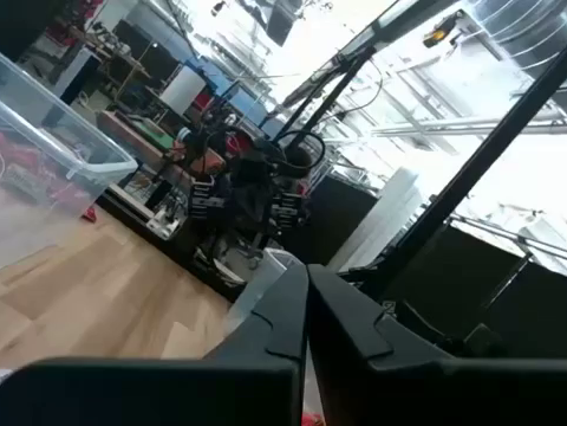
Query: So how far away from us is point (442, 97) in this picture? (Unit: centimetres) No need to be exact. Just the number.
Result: 390
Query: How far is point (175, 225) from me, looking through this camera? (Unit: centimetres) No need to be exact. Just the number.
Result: 86
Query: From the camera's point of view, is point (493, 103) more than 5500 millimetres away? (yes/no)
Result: No
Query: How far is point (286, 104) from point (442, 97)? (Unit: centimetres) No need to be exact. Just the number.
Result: 168
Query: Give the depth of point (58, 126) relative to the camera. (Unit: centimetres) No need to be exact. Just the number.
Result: 49
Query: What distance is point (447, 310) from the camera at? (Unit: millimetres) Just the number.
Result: 2969
